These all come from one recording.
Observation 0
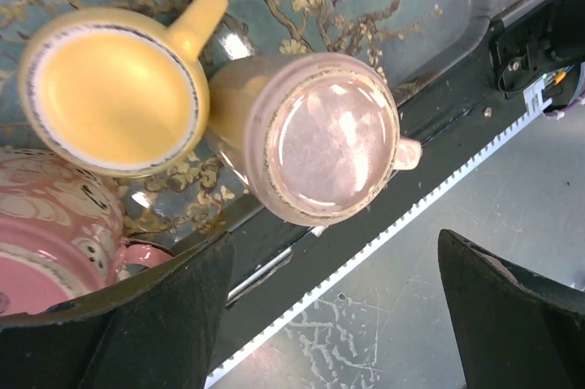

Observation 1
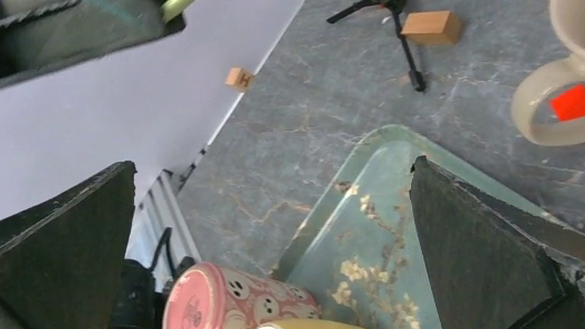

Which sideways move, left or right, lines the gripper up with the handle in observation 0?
Right

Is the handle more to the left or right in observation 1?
Right

